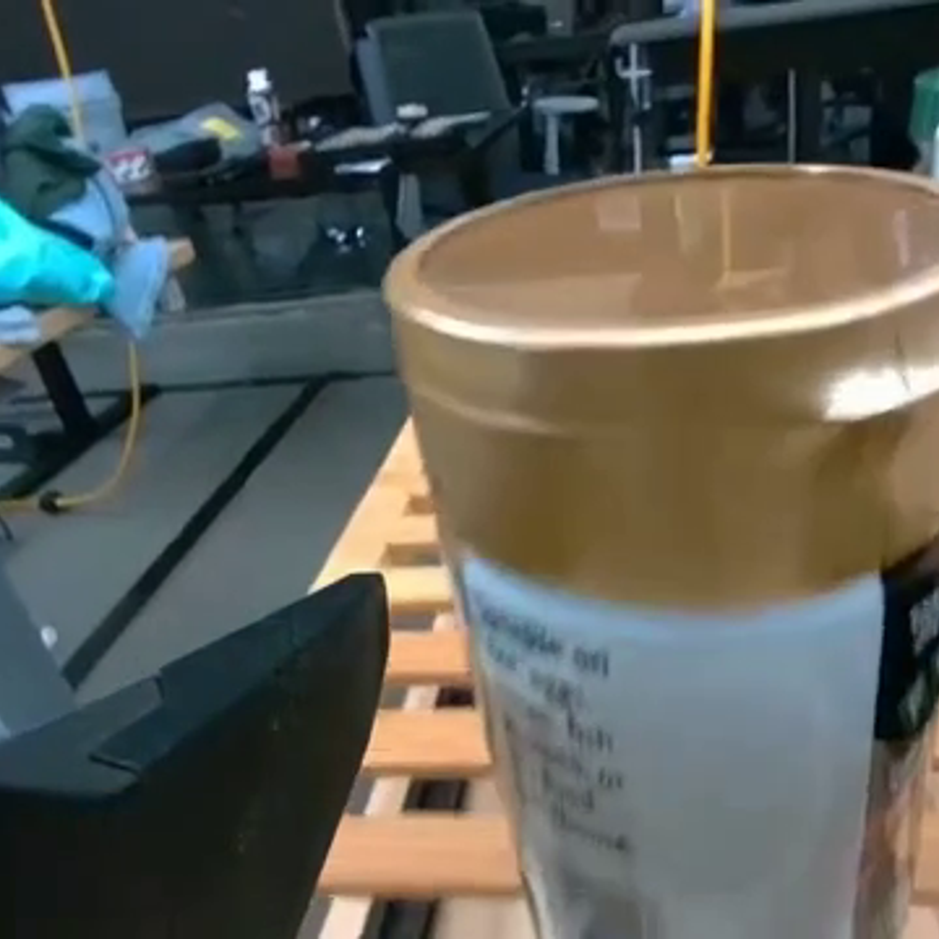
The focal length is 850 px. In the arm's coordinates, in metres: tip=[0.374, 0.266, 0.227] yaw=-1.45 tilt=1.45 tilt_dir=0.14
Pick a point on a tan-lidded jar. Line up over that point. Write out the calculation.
Tan-lidded jar: at (695, 340)
Where the gripper would land: (643, 624)
Offset right in the picture: about 0.007 m
Offset up in the picture: about -0.034 m, ignoring height (the point only appears above the landing spot because of the viewpoint)
Picture right, in the arm's axes = (cos(yaw), sin(yaw)) = (cos(-1.45), sin(-1.45)) = (0.121, -0.993)
Picture up, in the arm's axes = (-sin(yaw), cos(yaw)) = (0.993, 0.121)
Move = offset right * picture right + offset up * picture up = 0.007 * (0.121, -0.993) + (-0.034) * (0.993, 0.121) = (-0.033, -0.011) m
Target = tip + move = (0.374, 0.266) + (-0.033, -0.011) = (0.341, 0.255) m
Length of the move = sqrt((-0.033)^2 + (-0.011)^2) = 0.035 m
Already lined up (within 0.02 m)? 0.035 >= 0.02, so no
